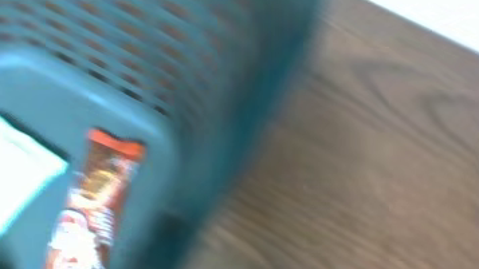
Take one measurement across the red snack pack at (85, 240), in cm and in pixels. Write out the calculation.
Physical size ≈ 4.6 cm
Opposite edges: (56, 232), (110, 248)
Apparent size = √((110 − 56)² + (248 − 232)²) = 56 px
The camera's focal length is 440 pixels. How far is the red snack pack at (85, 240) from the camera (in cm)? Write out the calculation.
Distance from the camera = focal length × physical size / apparent size = 440 × 4.6 / 56 = 36.1 cm
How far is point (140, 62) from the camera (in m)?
0.344
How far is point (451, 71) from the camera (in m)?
0.517
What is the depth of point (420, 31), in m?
0.529
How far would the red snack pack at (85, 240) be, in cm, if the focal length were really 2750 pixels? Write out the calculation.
Distance from the camera = focal length × physical size / apparent size = 2750 × 4.6 / 56 = 225.9 cm
